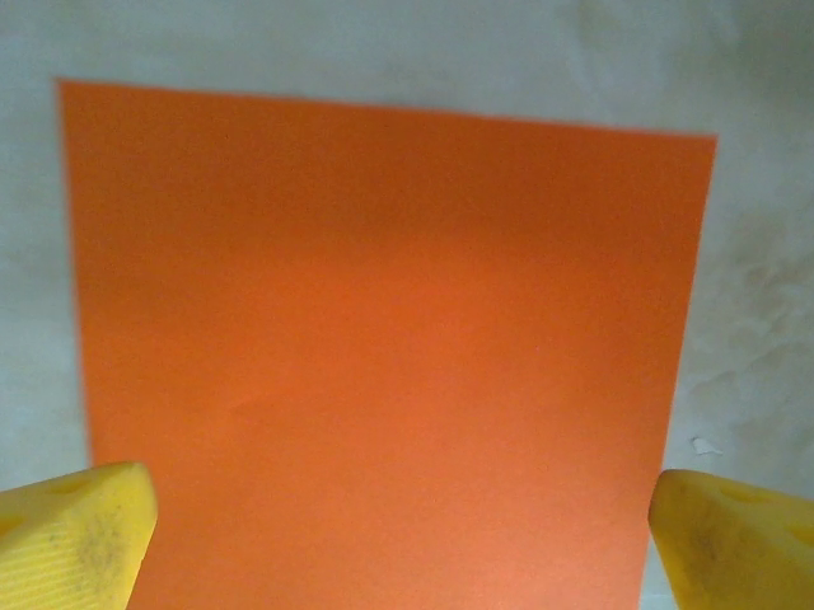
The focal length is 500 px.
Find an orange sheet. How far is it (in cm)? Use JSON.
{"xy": [383, 333], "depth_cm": 15.4}
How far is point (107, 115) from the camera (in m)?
0.126
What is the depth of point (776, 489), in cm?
20.5
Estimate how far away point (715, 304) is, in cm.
17.8
